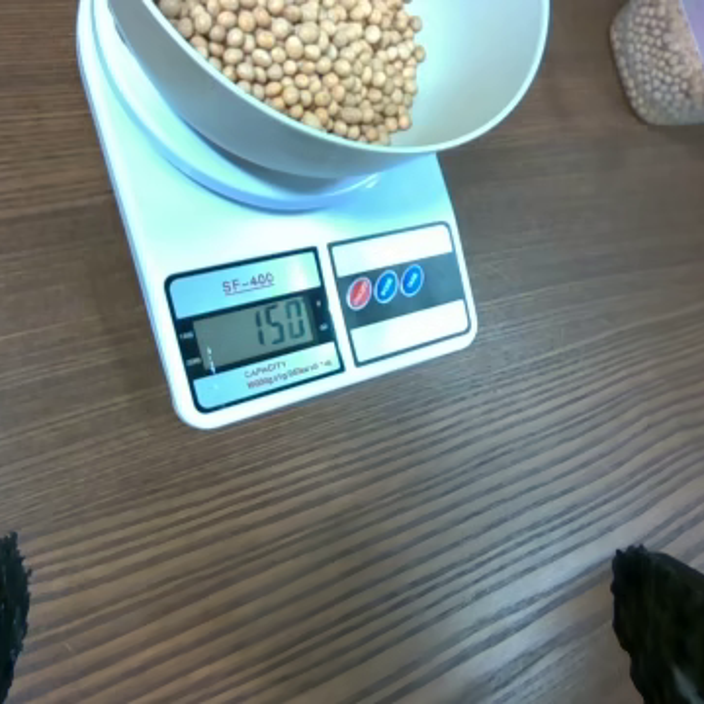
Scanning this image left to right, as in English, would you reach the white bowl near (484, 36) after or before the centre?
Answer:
After.
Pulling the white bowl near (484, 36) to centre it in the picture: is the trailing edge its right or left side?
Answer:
Right.
